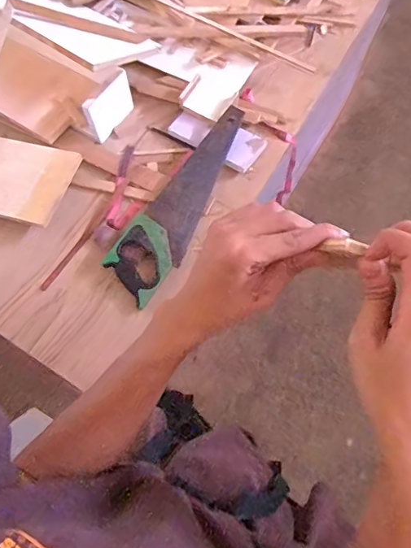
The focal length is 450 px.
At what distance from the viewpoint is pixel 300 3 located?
0.99 metres

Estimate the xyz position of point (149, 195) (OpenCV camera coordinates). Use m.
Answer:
(-0.113, -0.160, 0.893)

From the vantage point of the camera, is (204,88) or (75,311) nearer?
(75,311)

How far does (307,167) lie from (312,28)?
2.390ft

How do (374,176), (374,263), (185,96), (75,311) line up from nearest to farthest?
(374,263)
(75,311)
(185,96)
(374,176)

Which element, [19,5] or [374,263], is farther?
[19,5]

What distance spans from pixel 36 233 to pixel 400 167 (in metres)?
1.42

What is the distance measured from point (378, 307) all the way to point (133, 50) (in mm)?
838

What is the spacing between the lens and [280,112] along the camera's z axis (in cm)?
93.0

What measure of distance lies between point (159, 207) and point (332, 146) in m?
1.10

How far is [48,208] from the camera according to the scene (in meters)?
0.87

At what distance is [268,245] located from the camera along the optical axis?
1.109ft

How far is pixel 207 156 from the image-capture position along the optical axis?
0.89 metres

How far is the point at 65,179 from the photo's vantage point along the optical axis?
2.936 feet

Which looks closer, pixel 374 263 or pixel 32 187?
pixel 374 263

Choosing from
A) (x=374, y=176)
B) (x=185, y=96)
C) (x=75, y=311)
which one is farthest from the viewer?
(x=374, y=176)

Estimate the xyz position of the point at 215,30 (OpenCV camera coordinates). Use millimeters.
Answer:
(22, -556, 972)

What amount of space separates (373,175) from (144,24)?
3.447ft

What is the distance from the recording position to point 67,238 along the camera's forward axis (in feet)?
2.82

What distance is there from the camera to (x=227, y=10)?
0.97m

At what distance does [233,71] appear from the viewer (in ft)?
3.15

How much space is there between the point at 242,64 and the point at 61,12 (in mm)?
452

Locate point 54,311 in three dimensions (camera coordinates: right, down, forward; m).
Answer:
(-0.270, 0.064, 0.823)
